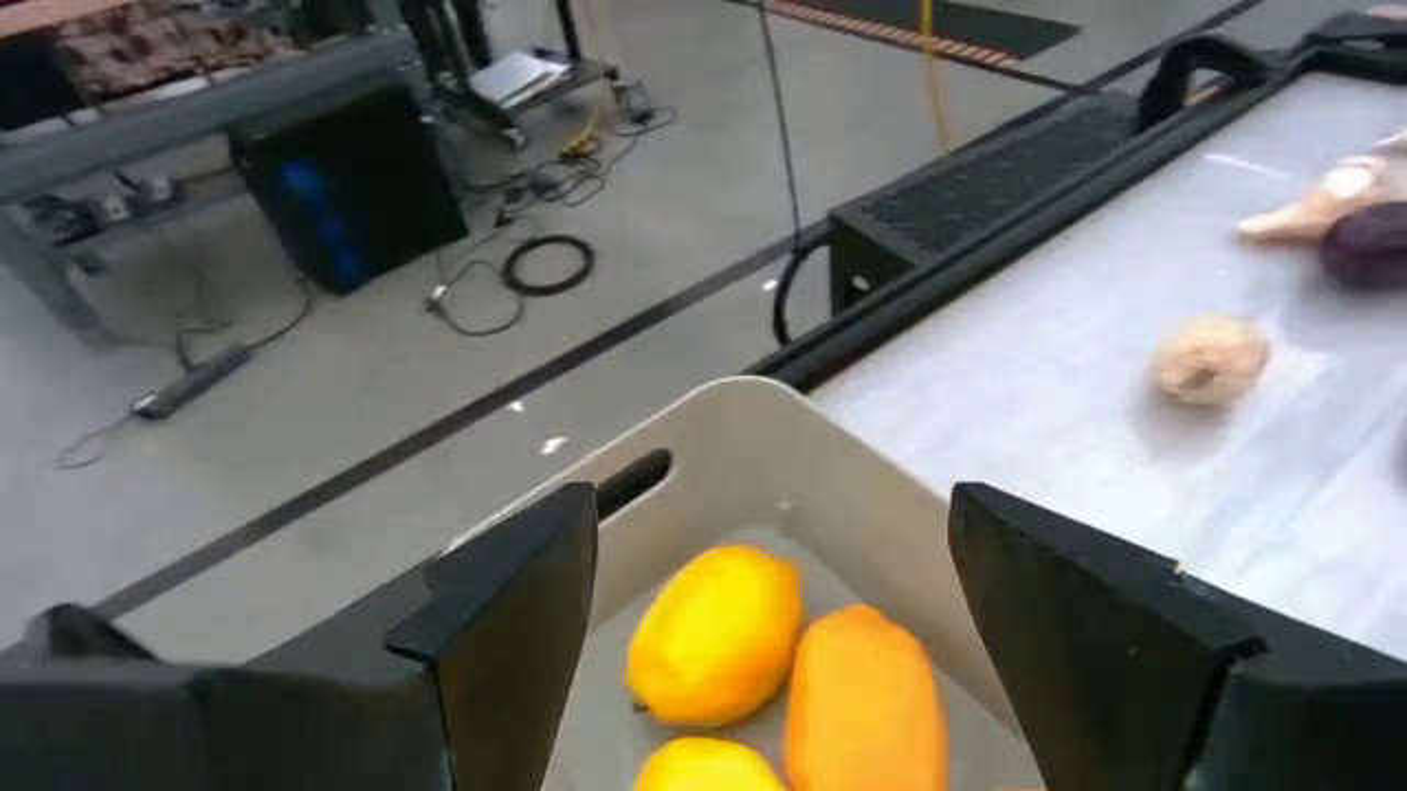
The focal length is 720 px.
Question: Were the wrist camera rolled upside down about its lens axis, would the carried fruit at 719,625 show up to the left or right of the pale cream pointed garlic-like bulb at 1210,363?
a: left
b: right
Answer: b

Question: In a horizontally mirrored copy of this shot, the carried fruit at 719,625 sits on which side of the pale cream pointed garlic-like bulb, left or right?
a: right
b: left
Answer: a

